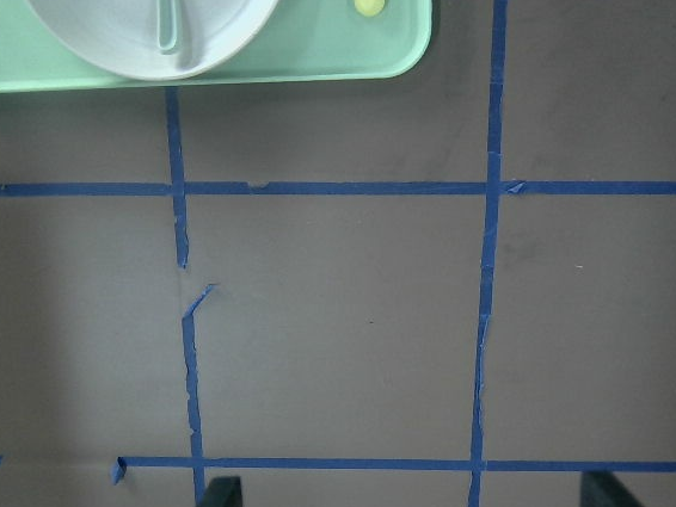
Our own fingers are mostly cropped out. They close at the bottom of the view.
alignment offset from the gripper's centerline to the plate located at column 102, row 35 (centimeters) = left by 21, then up by 21
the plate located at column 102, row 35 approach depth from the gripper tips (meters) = 0.26
